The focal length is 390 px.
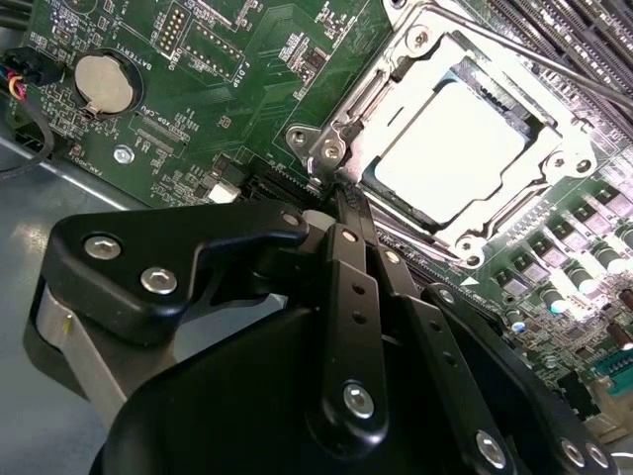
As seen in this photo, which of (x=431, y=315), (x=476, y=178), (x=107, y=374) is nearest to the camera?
(x=107, y=374)

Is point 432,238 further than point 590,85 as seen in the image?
Yes

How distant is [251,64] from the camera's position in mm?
136

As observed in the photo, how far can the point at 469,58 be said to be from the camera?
12.8 cm

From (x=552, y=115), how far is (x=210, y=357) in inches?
5.51

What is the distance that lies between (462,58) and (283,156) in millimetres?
71

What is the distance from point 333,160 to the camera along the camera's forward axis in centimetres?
14.7

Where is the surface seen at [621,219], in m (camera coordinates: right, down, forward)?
(0.128, -0.006, 0.161)

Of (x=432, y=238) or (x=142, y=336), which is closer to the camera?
(x=142, y=336)

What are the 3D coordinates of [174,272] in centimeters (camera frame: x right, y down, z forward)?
(-2.8, 0.8, 7.8)

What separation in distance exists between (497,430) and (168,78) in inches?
5.65

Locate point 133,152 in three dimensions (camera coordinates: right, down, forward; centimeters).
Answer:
(-7.3, -3.2, 15.5)

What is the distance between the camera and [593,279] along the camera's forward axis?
170 mm

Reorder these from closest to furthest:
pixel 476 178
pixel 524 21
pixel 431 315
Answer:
1. pixel 431 315
2. pixel 524 21
3. pixel 476 178

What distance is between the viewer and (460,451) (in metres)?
0.063

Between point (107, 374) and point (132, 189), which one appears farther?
point (132, 189)

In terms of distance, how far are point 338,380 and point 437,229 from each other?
4.27 inches

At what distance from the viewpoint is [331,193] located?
0.153m

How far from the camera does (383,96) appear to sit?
13.4cm

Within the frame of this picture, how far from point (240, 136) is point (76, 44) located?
63 millimetres

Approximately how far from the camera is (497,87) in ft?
0.438

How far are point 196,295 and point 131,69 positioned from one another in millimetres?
90

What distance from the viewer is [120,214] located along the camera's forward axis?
85mm
